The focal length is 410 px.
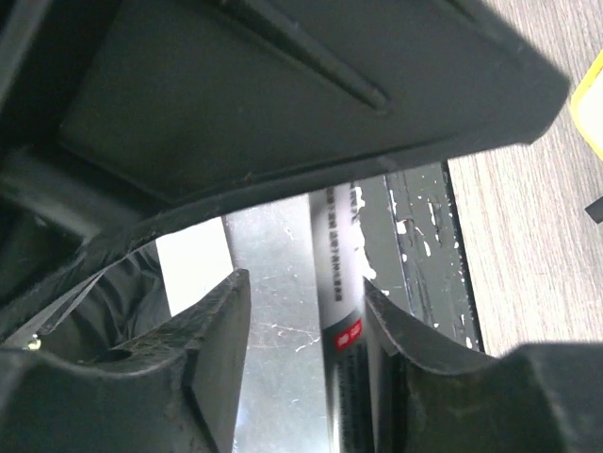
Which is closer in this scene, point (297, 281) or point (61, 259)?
point (61, 259)

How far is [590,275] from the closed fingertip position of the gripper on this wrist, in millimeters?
249

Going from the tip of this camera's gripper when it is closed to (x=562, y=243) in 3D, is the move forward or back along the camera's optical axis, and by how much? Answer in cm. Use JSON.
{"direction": "forward", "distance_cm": 14.8}

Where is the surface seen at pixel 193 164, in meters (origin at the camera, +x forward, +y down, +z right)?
(0.067, -0.010, -0.018)

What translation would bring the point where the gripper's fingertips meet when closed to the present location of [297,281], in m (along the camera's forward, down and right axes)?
(0.373, 0.051, -0.004)

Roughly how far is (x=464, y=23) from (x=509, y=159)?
11.33 inches

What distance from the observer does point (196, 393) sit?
83 mm

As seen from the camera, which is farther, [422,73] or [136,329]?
[136,329]

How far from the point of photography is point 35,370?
0.039m

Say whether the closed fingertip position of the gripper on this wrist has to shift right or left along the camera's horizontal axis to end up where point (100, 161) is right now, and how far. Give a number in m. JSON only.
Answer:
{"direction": "left", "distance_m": 0.031}

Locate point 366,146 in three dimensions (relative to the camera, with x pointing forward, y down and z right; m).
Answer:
(0.070, -0.014, 0.011)

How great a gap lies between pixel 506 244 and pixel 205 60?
12.70 inches

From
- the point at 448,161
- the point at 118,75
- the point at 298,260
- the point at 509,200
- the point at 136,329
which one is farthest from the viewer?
the point at 136,329

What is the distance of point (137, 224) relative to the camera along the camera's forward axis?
61mm

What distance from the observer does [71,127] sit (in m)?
0.064

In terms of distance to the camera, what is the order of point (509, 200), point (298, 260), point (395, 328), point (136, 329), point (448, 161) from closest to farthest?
point (395, 328) → point (509, 200) → point (448, 161) → point (298, 260) → point (136, 329)

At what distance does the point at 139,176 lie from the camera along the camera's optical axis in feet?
0.219

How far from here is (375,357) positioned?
0.336 ft

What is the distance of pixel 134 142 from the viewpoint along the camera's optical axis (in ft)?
0.214

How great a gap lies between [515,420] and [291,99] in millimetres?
54

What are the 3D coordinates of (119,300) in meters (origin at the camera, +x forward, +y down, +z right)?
(1.015, 0.185, -0.454)

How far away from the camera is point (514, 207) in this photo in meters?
0.320

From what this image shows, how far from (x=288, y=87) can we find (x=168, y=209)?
0.027 m

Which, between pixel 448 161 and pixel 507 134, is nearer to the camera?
pixel 507 134

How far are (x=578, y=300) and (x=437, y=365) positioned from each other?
0.291 m

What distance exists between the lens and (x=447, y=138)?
7.2 centimetres

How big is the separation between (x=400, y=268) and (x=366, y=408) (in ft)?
0.974
